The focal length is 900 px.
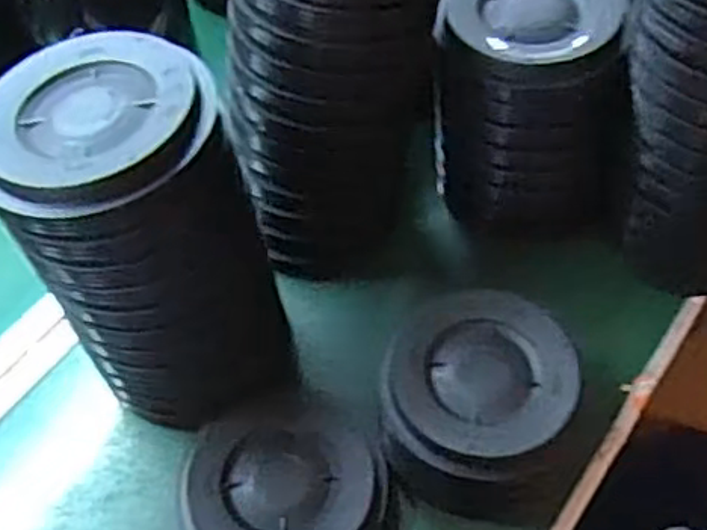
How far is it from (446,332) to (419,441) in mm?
69

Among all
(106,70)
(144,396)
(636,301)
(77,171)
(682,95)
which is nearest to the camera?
(77,171)

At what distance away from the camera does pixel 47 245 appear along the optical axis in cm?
47.3

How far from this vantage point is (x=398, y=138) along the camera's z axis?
0.60 meters

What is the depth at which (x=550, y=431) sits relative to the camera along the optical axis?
0.51 m

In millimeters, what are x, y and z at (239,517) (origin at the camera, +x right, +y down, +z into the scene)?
(-66, 146, 523)

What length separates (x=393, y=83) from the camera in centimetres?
57.9

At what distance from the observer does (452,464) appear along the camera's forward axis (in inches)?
20.03

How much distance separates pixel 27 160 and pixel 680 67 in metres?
0.36

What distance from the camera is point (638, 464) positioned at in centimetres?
95.8

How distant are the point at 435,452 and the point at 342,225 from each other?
0.18m

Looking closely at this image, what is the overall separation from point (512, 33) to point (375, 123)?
106 mm

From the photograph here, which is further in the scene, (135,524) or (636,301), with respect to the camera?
(636,301)

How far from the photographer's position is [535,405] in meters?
0.52

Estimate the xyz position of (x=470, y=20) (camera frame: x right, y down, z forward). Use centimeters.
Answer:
(7.4, -15.4, 55.8)

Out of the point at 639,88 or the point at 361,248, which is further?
the point at 361,248

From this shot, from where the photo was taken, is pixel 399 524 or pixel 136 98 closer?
pixel 136 98

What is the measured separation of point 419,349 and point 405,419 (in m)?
0.04

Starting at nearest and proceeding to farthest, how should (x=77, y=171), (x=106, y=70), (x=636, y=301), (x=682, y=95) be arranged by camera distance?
(x=77, y=171), (x=106, y=70), (x=682, y=95), (x=636, y=301)

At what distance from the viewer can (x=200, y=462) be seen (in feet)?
1.76

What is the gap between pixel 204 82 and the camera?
1.475ft

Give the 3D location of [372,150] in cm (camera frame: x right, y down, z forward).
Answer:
(1.3, -7.7, 60.2)

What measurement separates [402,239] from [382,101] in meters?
0.10
